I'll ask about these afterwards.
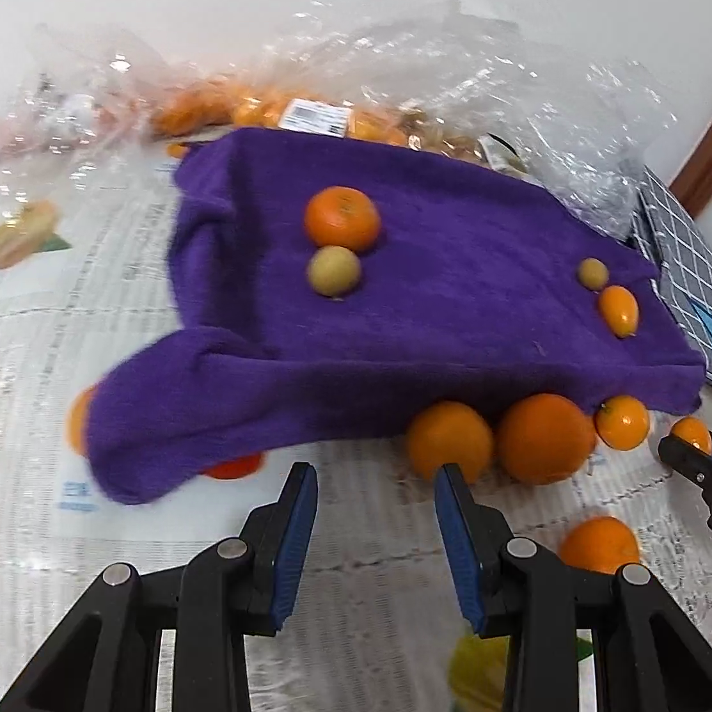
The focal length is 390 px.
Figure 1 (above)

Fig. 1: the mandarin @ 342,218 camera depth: 19.6 cm
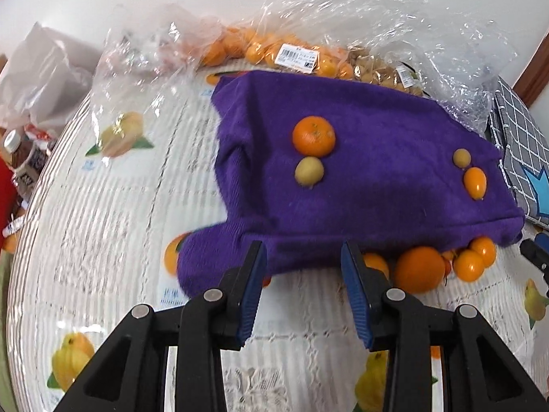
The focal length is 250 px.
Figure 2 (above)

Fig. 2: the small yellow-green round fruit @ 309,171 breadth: 2.7 cm
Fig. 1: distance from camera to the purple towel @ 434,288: 22.2 cm
